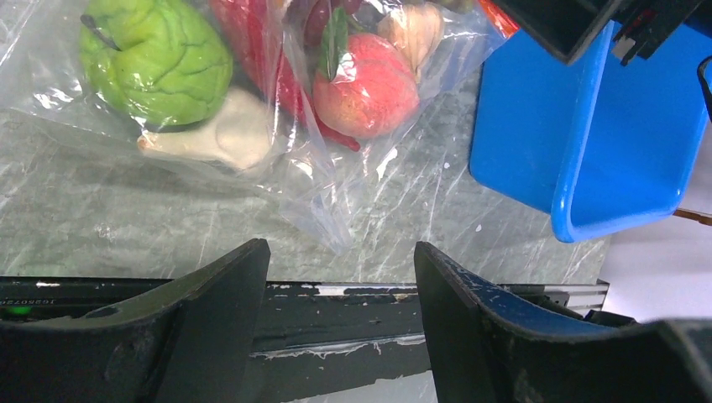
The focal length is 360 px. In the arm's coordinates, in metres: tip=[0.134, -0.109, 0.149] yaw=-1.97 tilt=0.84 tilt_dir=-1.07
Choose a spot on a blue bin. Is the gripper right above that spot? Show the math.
Blue bin: pixel (550, 157)
Spot straight below the gripper: (235, 183)
Offset right in the picture ≈ 0.237 m
Offset up in the picture ≈ 0.014 m
Picture right, in the arm's axes = (cos(yaw), sin(yaw)) = (cos(-1.97), sin(-1.97)) = (-0.389, -0.921)
Picture up, in the arm's axes = (-sin(yaw), cos(yaw)) = (0.921, -0.389)
Move = offset right * picture right + offset up * picture up = 0.237 * (-0.389, -0.921) + 0.014 * (0.921, -0.389) = (-0.079, -0.224) m
Goal = tip + move = (0.134, -0.109) + (-0.079, -0.224) = (0.055, -0.333) m
Length of the move = sqrt((-0.079)^2 + (-0.224)^2) = 0.238 m
Lined up (within 0.02 m)? 0.238 >= 0.02, so no
